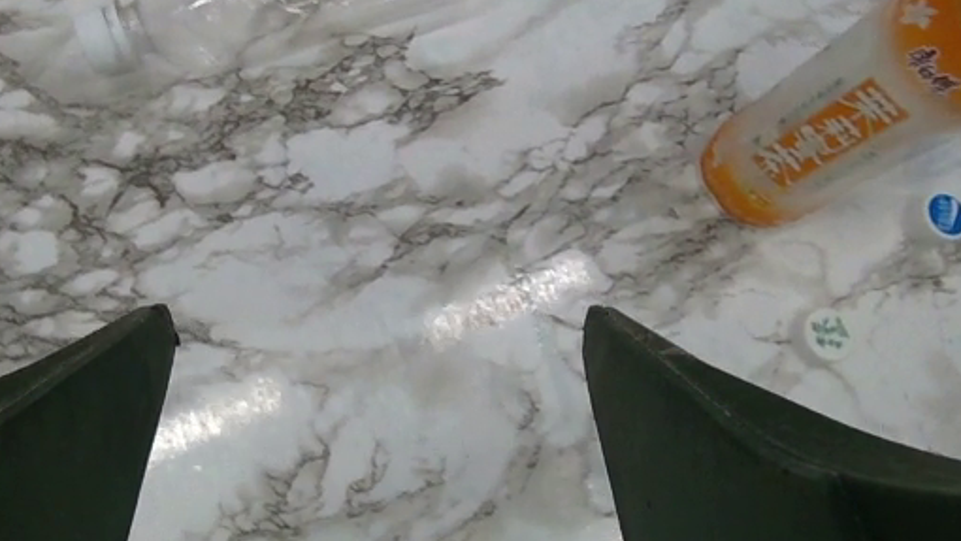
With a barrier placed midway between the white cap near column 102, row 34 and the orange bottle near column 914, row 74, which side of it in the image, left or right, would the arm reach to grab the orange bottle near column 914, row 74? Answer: right
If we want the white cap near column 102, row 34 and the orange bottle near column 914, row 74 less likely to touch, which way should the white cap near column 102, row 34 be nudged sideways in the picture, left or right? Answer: left
